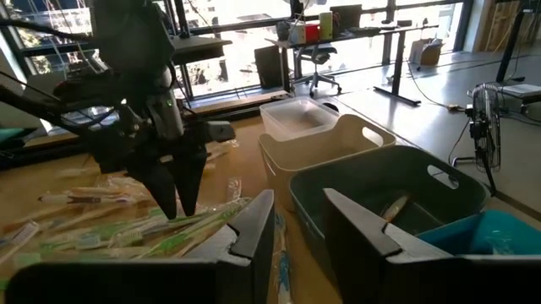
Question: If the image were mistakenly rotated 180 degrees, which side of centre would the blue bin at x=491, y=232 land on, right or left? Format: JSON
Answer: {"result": "left"}

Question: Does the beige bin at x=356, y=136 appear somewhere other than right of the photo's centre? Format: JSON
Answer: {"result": "no"}

